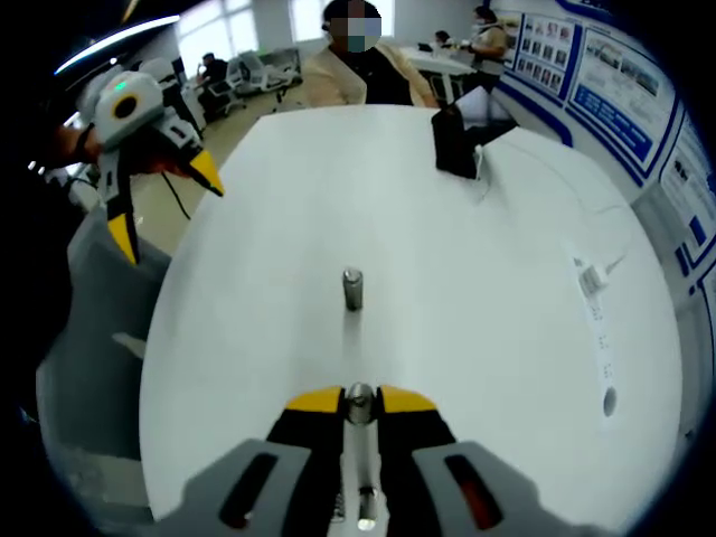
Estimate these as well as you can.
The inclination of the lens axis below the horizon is 58°.
